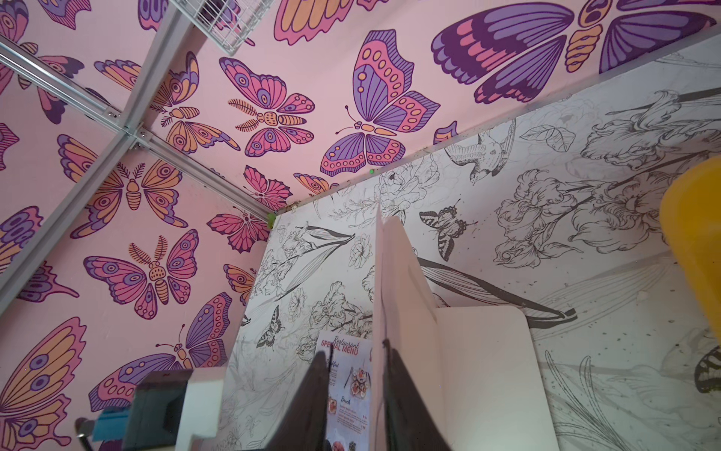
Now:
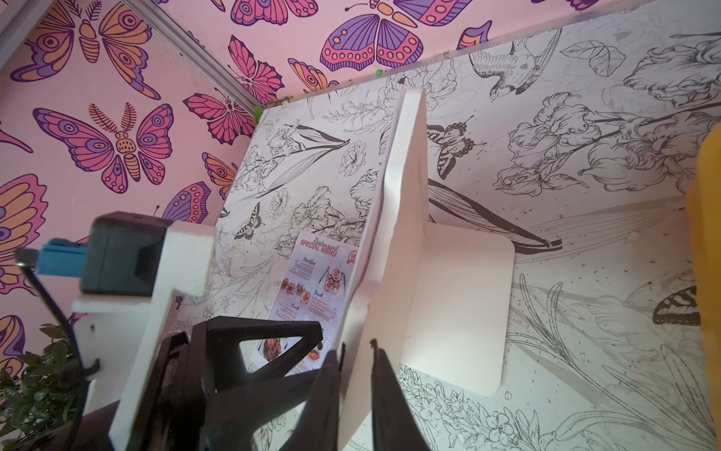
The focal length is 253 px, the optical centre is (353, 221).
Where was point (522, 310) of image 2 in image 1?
[559, 393]
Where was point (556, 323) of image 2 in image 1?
[598, 405]
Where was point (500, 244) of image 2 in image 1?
[515, 320]
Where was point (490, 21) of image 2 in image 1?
[455, 121]
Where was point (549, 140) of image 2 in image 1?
[533, 212]
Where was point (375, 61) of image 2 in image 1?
[367, 163]
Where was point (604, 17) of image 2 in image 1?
[547, 106]
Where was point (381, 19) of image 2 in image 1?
[366, 135]
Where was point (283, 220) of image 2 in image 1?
[302, 321]
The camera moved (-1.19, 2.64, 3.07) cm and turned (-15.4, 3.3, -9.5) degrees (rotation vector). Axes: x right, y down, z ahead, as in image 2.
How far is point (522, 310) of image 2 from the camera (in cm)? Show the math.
Match in image 1: (559, 393)
Lens distortion: small, but non-square pixels can throw off triangulation
Estimated depth: about 24.7 cm
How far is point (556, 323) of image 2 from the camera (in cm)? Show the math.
Match in image 1: (598, 405)
Lens distortion: small, but non-square pixels can throw off triangulation
Estimated depth: about 23.1 cm
